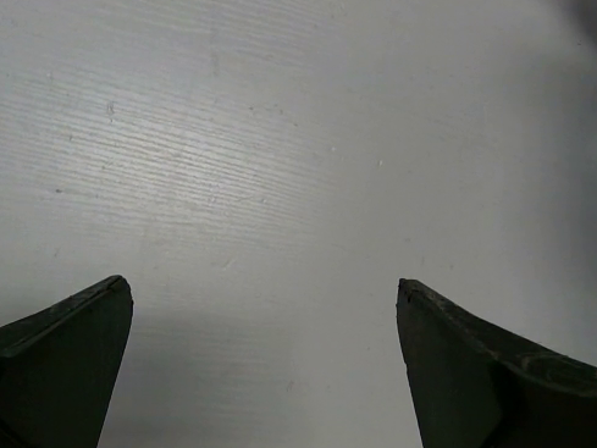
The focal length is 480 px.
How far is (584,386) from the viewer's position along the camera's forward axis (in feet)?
0.22

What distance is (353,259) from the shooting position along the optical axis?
307 millimetres

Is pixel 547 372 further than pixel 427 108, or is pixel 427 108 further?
pixel 427 108

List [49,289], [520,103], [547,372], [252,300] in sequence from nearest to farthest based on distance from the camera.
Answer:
[547,372] < [49,289] < [252,300] < [520,103]

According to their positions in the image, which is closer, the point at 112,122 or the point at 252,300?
the point at 112,122

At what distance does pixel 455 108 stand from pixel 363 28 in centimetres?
8.6

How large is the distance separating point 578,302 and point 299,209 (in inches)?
9.62

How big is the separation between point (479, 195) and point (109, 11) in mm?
265

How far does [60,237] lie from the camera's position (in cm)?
24.4

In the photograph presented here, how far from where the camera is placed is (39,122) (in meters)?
0.24

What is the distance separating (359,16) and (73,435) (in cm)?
29.0

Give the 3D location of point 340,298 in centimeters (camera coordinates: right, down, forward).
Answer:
(2.6, 4.7, 30.3)

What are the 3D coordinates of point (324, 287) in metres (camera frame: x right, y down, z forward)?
(0.016, 0.040, 0.299)

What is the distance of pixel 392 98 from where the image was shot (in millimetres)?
320

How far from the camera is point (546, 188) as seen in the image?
0.37 metres

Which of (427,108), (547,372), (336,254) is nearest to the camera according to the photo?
(547,372)

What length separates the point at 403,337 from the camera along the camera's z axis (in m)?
0.14

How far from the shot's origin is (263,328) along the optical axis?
0.28 meters

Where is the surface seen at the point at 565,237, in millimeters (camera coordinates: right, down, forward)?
(206, 10, 376)

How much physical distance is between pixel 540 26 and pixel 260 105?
0.24m

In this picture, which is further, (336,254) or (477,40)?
(477,40)

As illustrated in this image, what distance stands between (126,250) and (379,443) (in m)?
0.20

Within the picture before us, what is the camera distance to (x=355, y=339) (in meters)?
0.31
